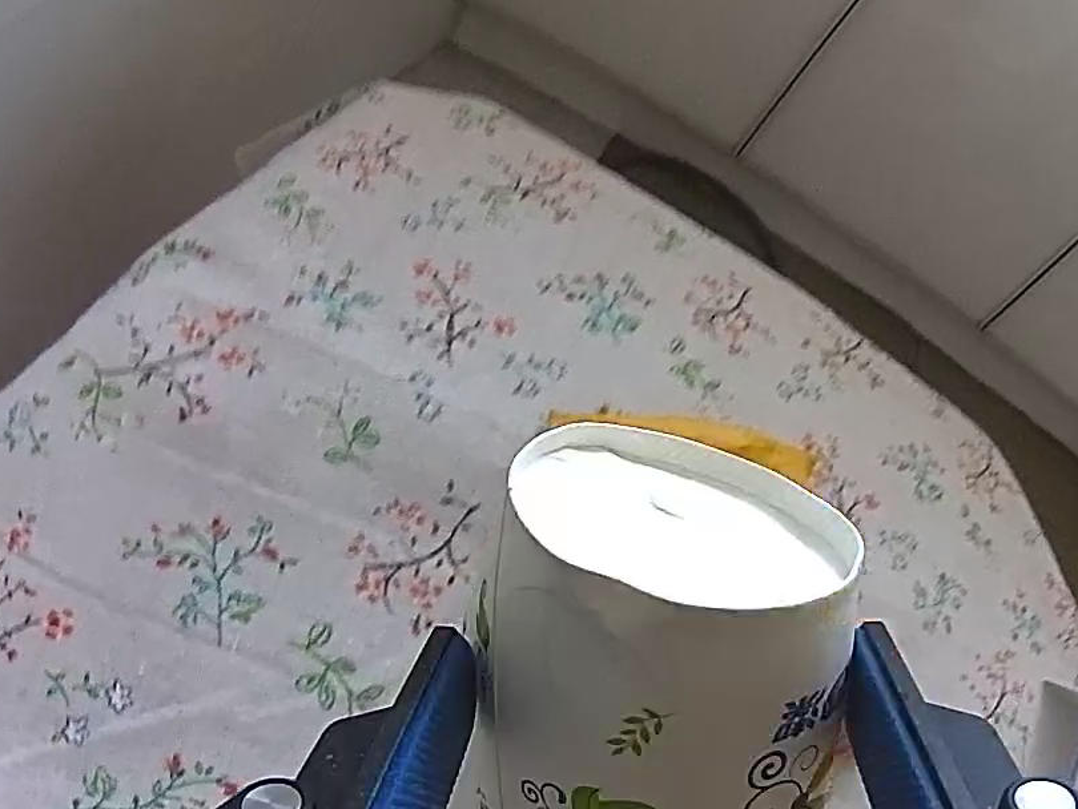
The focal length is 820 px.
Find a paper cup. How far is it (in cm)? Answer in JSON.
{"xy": [651, 717], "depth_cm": 9.6}
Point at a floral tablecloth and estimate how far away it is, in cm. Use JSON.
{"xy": [131, 507], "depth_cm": 22.6}
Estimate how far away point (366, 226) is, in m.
0.345
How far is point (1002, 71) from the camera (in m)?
0.790
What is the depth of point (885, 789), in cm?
9.3
